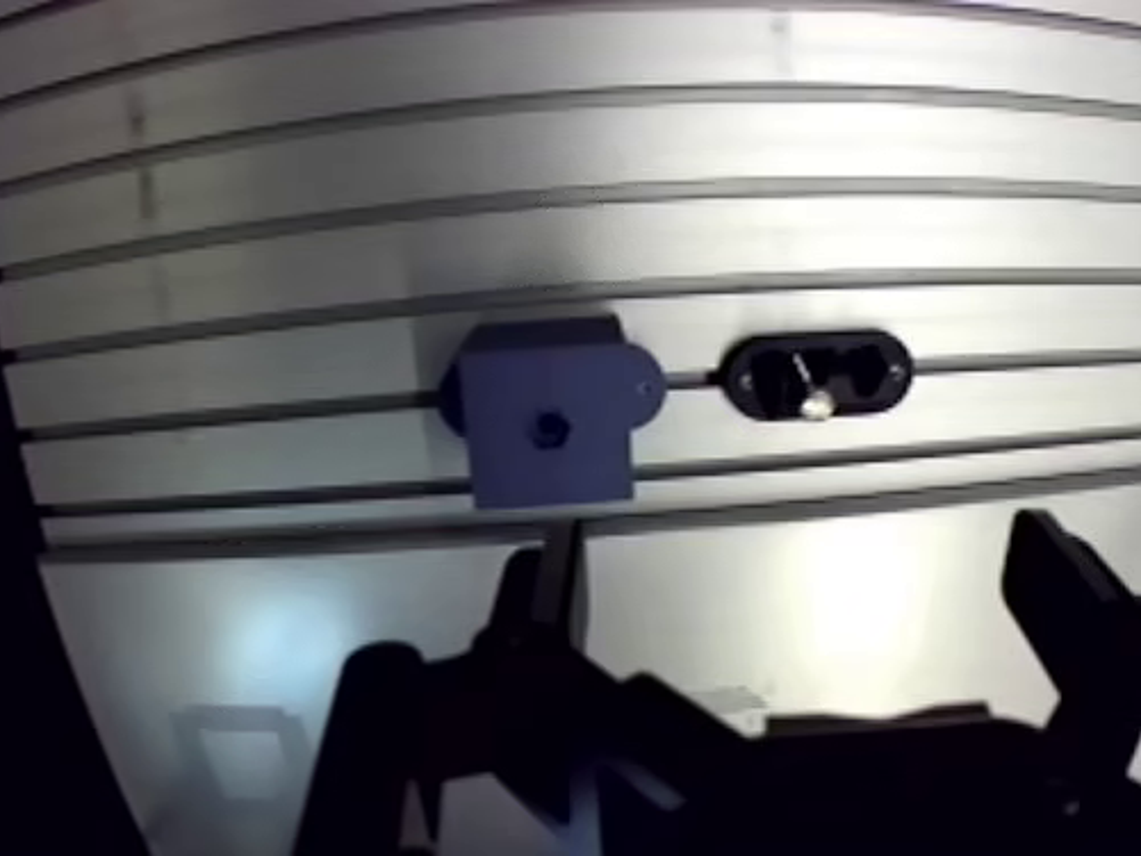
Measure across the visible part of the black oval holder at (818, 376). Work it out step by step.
Real span ≈ 10.7 cm
Edges: (713, 379), (911, 371)
Apparent span = √((911 - 713)² + (379 - 371)²) = 198 px
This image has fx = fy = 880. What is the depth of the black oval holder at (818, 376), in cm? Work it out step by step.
Distance from the camera = focal length · real span / apparent span = 880 · 10.7 / 198 = 47.6 cm
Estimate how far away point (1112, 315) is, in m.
0.47
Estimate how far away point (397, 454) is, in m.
0.46
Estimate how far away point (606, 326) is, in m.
0.42
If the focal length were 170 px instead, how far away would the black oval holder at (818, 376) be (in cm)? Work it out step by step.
Distance from the camera = focal length · real span / apparent span = 170 · 10.7 / 198 = 9.2 cm
